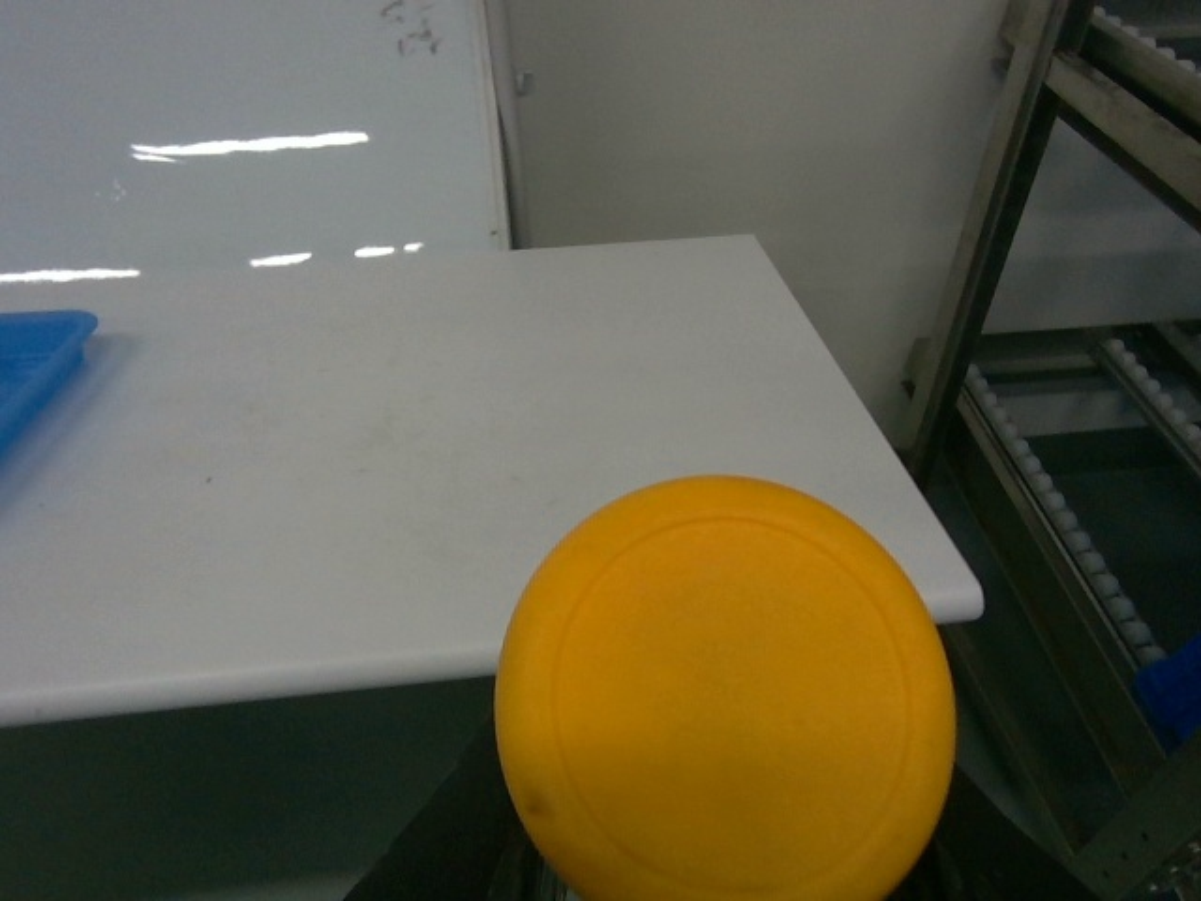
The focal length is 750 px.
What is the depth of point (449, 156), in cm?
75.8
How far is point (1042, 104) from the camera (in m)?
0.90
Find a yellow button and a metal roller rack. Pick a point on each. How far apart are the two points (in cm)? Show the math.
Yellow button: at (725, 687), depth ≈ 6.5 cm
Metal roller rack: at (1100, 338), depth ≈ 134.0 cm
Difference in the image plane ≈ 90.1 cm
Depth difference = 134.0 - 6.5 = 127.5 cm
Distance = sqrt(difference in the image plane^2 + depth difference^2) = sqrt(90.1^2 + 127.5^2) = 156.1 cm
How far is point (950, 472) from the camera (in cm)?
124.0
